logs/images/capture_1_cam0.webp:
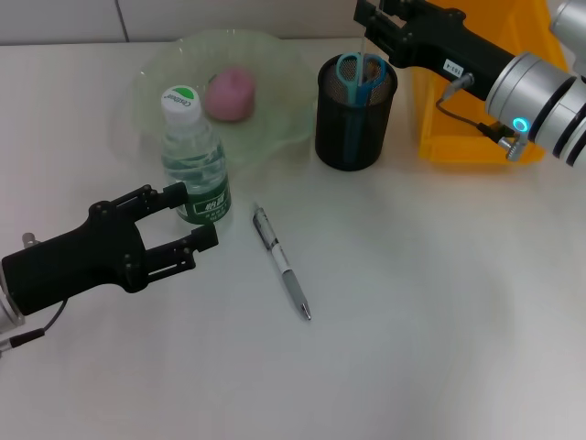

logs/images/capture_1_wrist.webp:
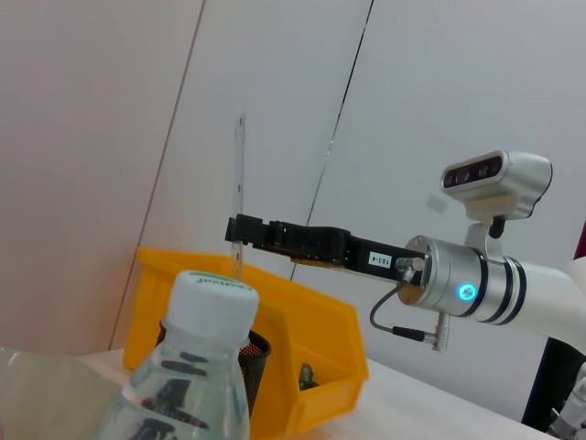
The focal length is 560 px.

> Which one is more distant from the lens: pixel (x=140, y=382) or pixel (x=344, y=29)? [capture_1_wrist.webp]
pixel (x=344, y=29)
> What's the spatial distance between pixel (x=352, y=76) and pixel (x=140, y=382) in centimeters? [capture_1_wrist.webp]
82.6 cm
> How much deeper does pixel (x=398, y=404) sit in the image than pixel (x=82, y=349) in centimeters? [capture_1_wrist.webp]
13.3 cm
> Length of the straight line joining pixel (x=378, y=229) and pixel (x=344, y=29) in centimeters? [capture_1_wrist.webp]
32.4 cm
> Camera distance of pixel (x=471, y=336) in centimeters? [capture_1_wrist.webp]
85.8 cm
